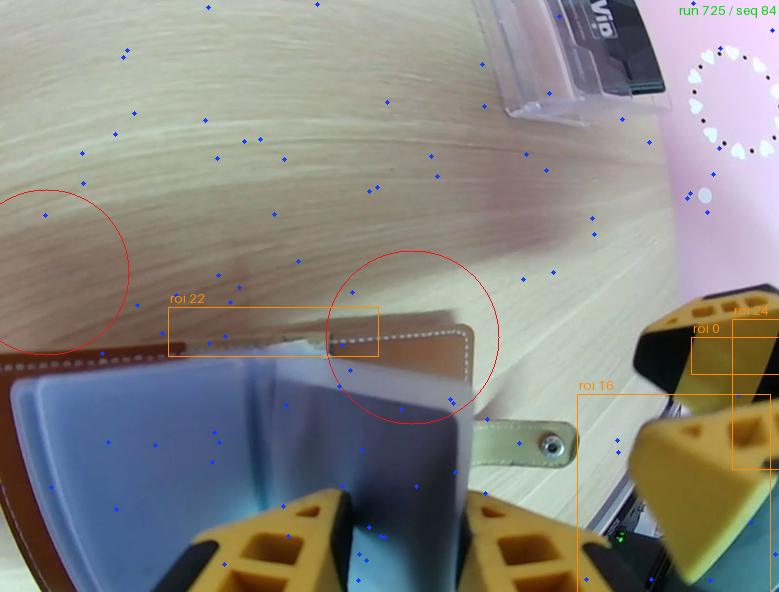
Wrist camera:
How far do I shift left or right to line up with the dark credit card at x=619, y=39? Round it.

12 cm right

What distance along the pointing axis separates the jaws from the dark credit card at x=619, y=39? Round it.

15 cm

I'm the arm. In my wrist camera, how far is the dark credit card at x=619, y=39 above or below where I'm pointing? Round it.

14 cm up

